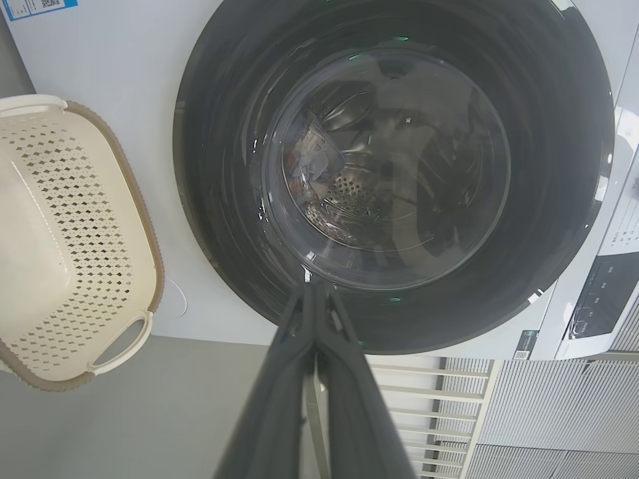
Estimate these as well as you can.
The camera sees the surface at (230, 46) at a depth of thirty-one centimetres.
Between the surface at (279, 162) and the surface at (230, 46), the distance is fourteen centimetres.
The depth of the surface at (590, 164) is thirty-one centimetres.
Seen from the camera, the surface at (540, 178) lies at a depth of thirty-two centimetres.
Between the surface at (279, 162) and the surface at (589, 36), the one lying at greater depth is the surface at (279, 162).
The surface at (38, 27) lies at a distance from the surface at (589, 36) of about fifty-eight centimetres.
